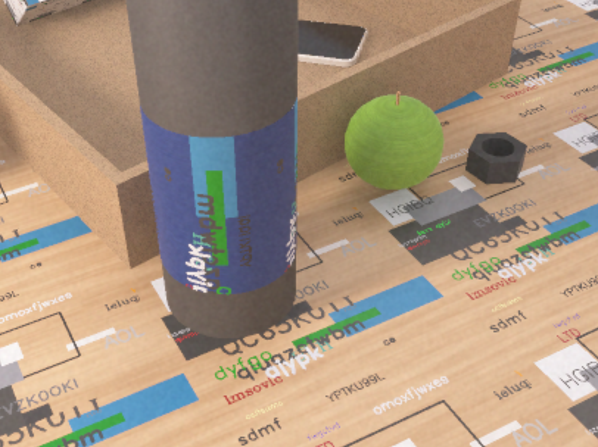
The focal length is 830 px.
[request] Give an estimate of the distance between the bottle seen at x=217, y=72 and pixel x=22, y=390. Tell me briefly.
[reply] Close to 23.5cm.
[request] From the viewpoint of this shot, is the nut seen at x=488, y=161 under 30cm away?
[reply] nope
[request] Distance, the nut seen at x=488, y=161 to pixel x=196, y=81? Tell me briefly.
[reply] Best guess: 30.2cm.
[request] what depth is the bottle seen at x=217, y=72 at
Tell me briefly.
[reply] Its depth is about 40.3cm.
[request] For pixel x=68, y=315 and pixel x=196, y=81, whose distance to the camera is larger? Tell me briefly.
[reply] pixel x=68, y=315
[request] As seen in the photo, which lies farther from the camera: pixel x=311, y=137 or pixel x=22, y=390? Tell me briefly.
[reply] I'd go with pixel x=311, y=137.
